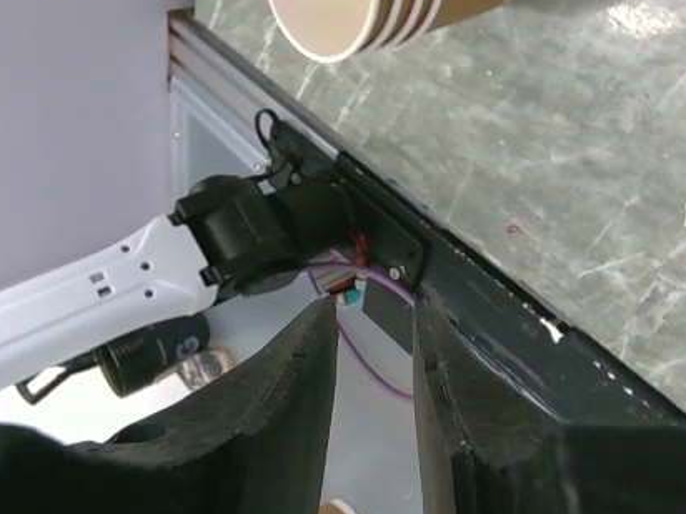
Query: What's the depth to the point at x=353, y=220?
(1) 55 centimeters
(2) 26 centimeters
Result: 1
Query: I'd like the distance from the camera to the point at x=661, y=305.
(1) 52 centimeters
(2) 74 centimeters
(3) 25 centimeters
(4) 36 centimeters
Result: 4
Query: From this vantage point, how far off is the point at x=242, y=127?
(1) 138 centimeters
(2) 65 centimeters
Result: 2
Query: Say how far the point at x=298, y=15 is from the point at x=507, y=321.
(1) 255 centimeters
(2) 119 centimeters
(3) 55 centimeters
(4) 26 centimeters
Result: 4
